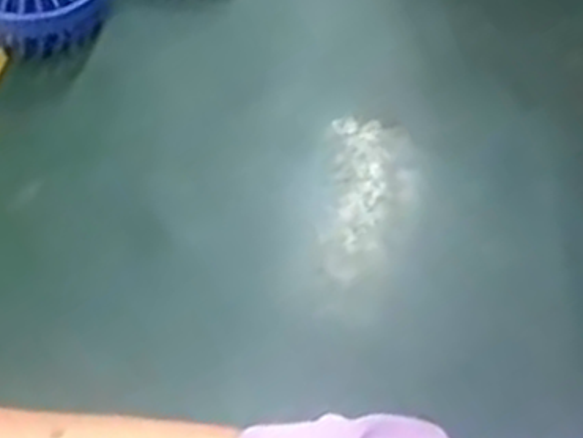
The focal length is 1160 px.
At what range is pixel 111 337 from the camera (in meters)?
0.539

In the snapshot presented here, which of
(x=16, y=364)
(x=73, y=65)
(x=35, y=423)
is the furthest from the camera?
(x=73, y=65)

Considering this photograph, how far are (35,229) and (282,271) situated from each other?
120 millimetres

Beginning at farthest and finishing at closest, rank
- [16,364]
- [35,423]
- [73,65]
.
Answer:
1. [73,65]
2. [16,364]
3. [35,423]

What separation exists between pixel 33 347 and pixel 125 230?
0.072 metres

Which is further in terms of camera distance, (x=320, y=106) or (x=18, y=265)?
(x=320, y=106)

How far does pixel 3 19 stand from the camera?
0.544 meters

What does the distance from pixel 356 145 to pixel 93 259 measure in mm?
145

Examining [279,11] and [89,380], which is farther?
[279,11]

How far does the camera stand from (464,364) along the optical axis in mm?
538

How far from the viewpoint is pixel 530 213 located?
570 mm

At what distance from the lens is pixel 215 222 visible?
0.567 metres

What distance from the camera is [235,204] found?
0.571 m

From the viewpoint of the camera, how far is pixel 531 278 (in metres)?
0.548

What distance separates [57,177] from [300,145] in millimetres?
123

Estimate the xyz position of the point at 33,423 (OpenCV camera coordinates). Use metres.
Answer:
(-0.097, 0.077, 0.436)

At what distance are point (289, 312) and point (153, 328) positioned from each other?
6.5 centimetres

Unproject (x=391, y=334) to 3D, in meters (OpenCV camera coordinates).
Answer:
(0.047, 0.054, 0.552)

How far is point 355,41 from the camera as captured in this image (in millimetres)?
626

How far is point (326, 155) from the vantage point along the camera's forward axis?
0.590m

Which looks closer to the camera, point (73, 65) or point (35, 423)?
point (35, 423)

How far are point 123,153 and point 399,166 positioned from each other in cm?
13.8

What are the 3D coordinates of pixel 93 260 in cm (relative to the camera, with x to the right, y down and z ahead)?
(-9.5, 2.0, 55.2)
